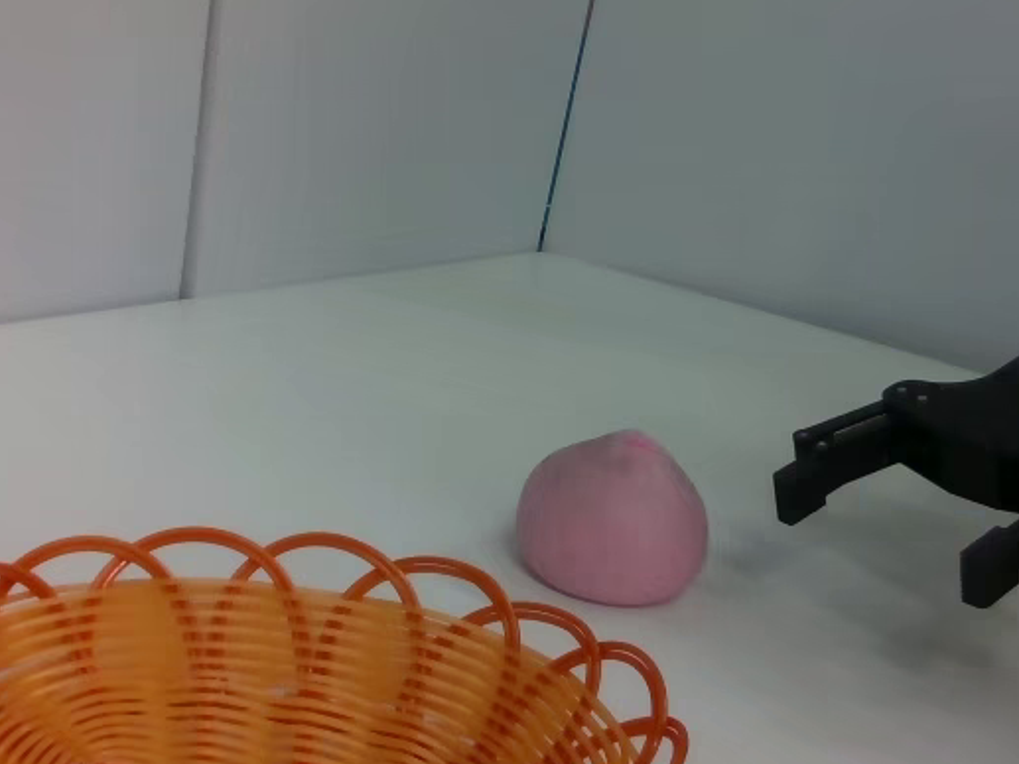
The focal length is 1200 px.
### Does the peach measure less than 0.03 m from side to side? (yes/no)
no

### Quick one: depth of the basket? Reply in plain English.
0.283 m from the camera.

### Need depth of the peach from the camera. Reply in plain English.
Around 0.379 m.

